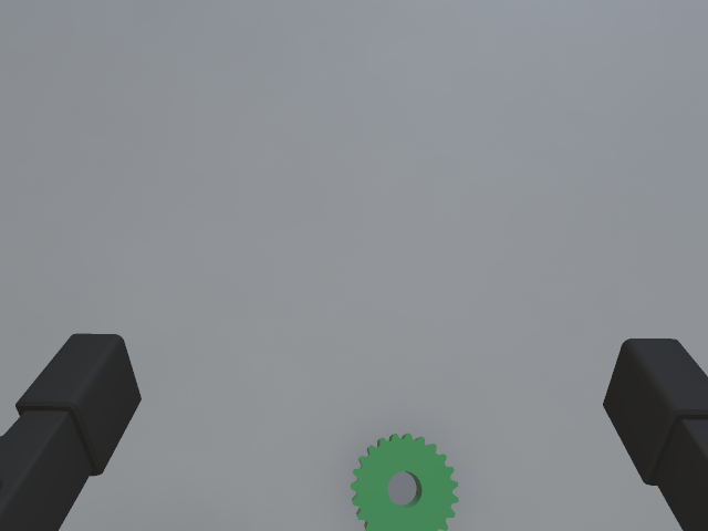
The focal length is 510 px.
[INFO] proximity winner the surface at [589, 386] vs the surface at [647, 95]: The surface at [589, 386].
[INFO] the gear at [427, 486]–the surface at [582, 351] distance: 3.7 in.
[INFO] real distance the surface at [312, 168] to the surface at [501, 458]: 6.4 in.
